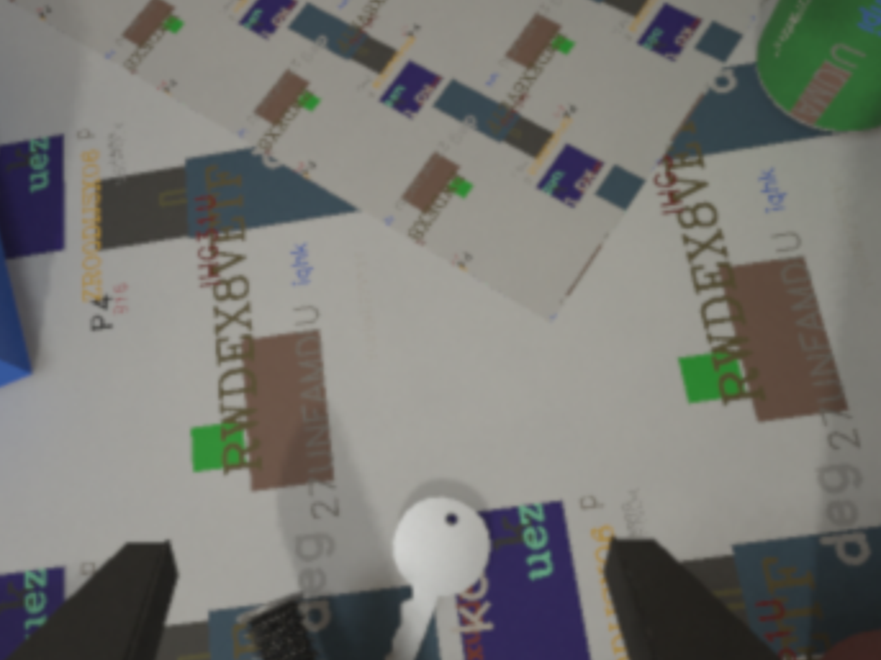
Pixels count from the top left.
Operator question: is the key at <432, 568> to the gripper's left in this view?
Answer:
no
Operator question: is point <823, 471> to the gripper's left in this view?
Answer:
no
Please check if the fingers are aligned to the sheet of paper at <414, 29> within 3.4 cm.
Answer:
no
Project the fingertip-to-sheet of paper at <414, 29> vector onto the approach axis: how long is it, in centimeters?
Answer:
roughly 20.4 cm
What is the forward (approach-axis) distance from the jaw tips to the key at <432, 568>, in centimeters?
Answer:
roughly 5.8 cm
